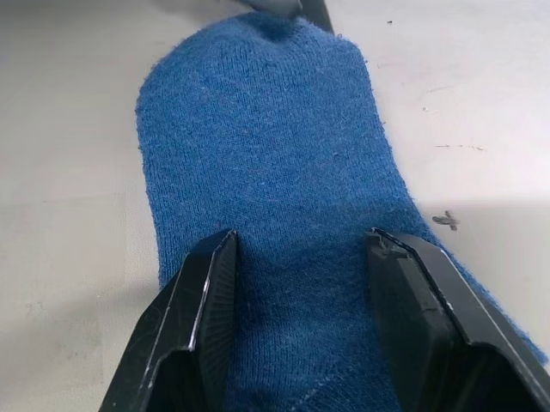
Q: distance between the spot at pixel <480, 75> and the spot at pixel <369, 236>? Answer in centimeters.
10.3 cm
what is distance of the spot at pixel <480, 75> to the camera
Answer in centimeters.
14.3 cm
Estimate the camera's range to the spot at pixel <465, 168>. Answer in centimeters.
12.0 cm
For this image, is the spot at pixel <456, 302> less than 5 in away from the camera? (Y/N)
Y
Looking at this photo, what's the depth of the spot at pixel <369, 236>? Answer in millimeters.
94 mm
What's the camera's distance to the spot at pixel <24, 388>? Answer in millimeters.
86 mm
